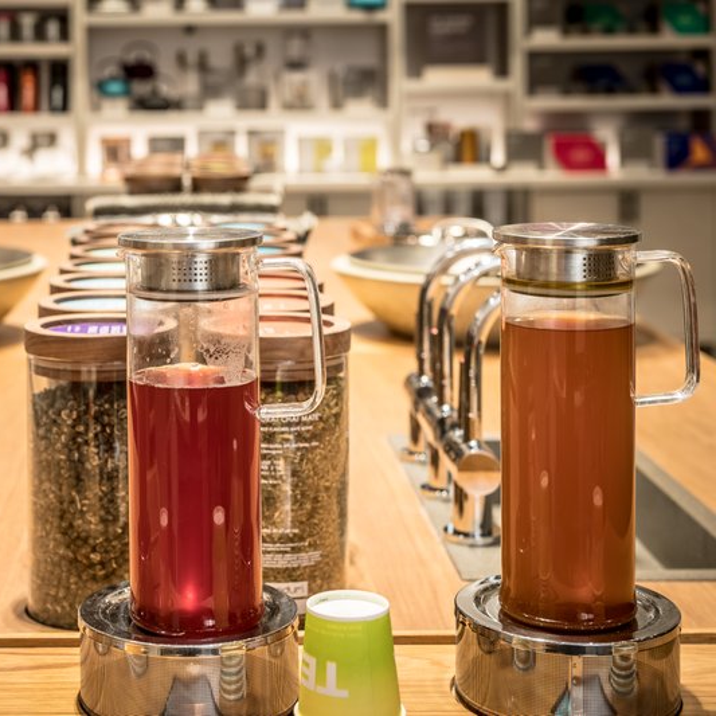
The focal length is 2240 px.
**What depth would a depth sensor at the camera report for the glass jar of loose tea located at column 77, row 461 in m?**
1.75 metres

**How far away does the glass tea pitcher located at column 572, row 421 sit from the point where this was shot in m?**
1.51 metres

**Say the depth of the green paper cup located at column 348, row 657. Report lengths in m.**
1.48 metres

**distance from camera to the surface at column 188, row 324 in m?**
1.50 metres

**How far is the surface at column 276, row 552 from me, looking through this camera in m?**
1.76 metres

**Tell me the distance from the camera to the surface at column 179, row 392. Report lengths in m.**
1.48 metres

**How far off is the surface at column 411, row 517 from whoever took this picture in m?**
2.17 metres

